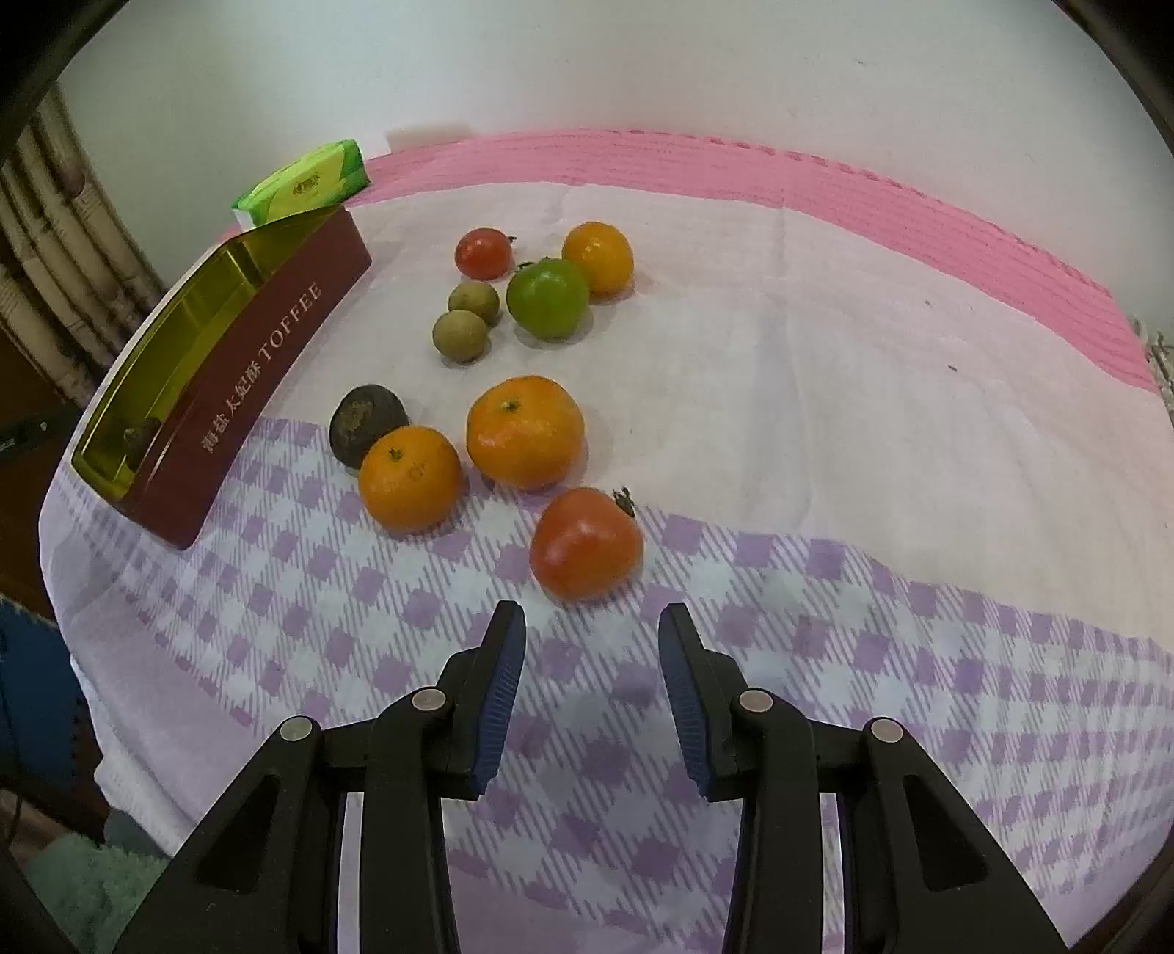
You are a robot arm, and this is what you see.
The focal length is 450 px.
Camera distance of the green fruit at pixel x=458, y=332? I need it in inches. 7.3 inches
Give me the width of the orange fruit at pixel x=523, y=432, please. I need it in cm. 3.9 centimeters
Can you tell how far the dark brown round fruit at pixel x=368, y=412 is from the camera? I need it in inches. 6.5 inches
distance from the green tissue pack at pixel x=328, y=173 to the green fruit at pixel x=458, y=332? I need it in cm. 34.9 centimeters
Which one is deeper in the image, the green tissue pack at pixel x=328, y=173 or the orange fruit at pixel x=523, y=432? the green tissue pack
